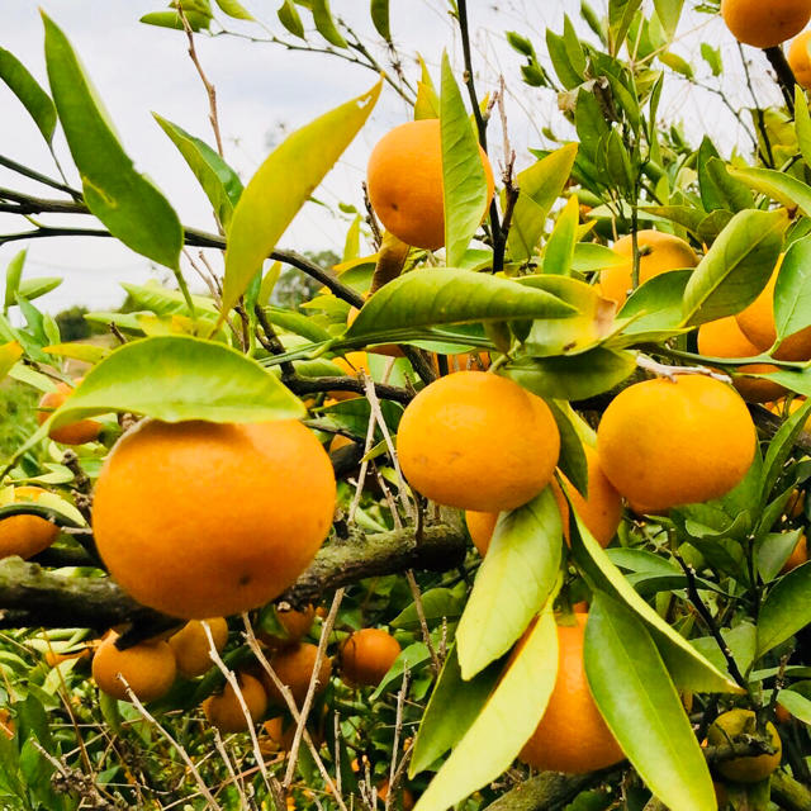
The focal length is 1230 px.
Input: How far does the glossy leaf located at 179,384 lie from the point of view of this shot? Measure in centimetres.
Output: 31.7
Input: What is the distance between the camera and the ripe mandarin located at 212,512? Measure in centimetres.
Output: 32.0
Input: If I drew a straight line from the spot at pixel 275,444 to the glossy leaf located at 179,384, how long would it be? Measure in centimetres.
Output: 3.2
Input: Please compute the straight-line distance between the ripe mandarin located at 212,512 and the green leaf located at 109,161. Measure in centimetres.
Output: 9.8
Input: Give me the range from the camera to the green leaf located at 109,161. Measure in centimetres.
Output: 33.1
Input: depth of the spot at pixel 275,444
Measure in centimetres.
Output: 33.2
Input: please estimate depth for the spot at pixel 475,484
Measure in centimetres.
Output: 36.9
Input: distance camera the spot at pixel 531,583
Measure in centimetres.
Output: 37.2
